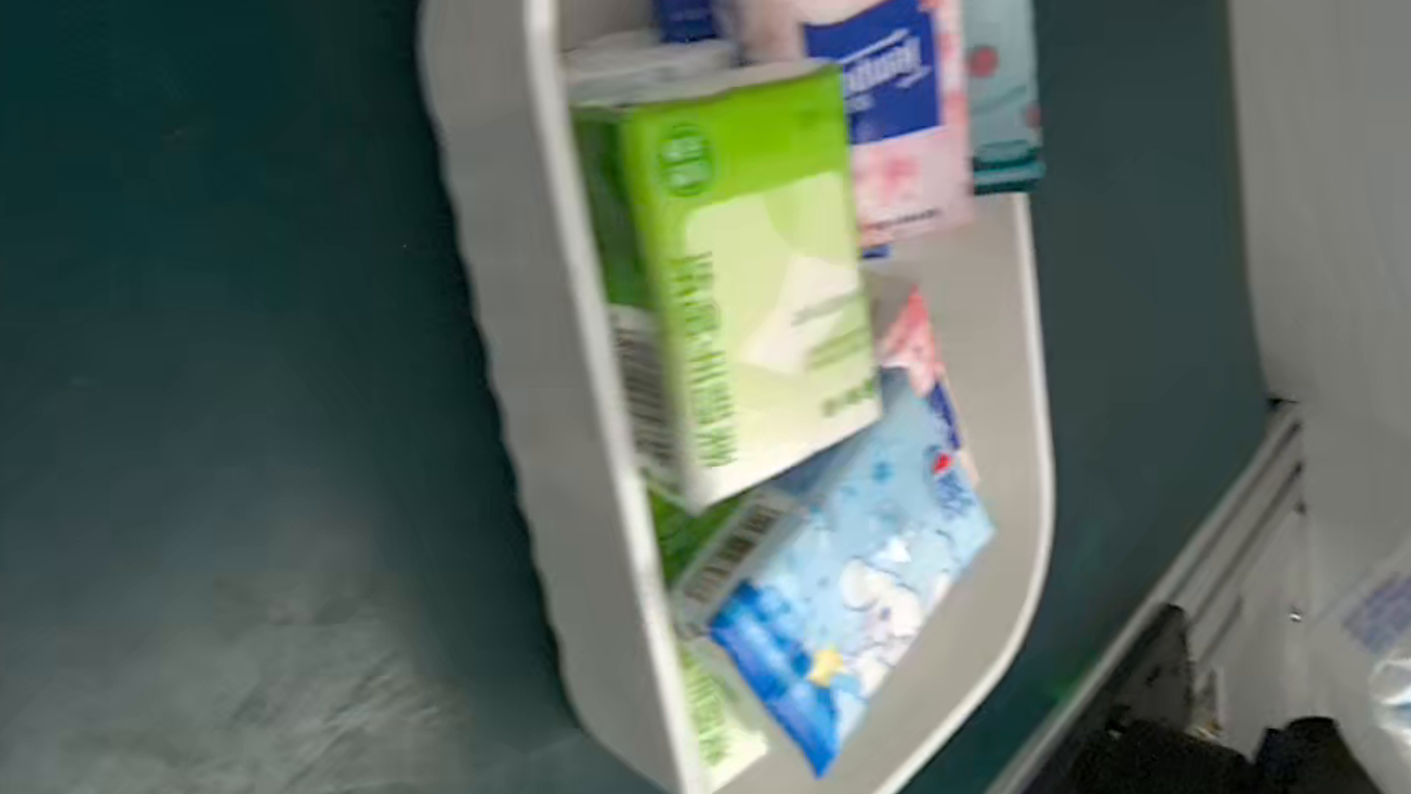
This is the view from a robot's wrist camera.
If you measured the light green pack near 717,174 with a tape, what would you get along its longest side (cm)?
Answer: about 7.2 centimetres
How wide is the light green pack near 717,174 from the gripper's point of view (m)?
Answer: about 0.051 metres
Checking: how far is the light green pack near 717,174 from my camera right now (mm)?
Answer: about 205 millimetres
